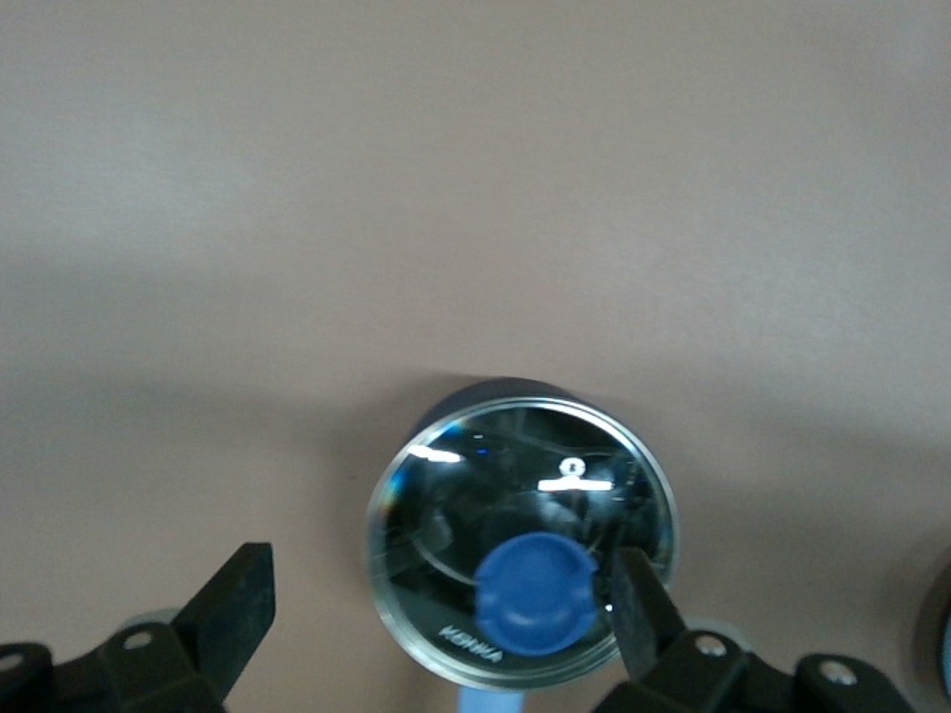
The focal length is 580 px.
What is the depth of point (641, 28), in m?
0.36
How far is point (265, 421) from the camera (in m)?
0.38
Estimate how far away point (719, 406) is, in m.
0.40
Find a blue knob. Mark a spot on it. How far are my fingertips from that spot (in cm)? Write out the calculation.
Where the fingertips would meet: at (444, 580), depth ~ 16.4 cm
Blue knob: at (534, 596), depth ~ 27.1 cm
Ahead = object depth - fingertip depth = 27.1 - 16.4 = 10.7 cm
Right of the fingertips ~ 3.6 cm
Down from the fingertips ~ 4.8 cm
Total distance = sqrt(ahead**2 + right**2 + down**2) = sqrt(10.7**2 + 3.6**2 + 4.8**2) = 12.3 cm
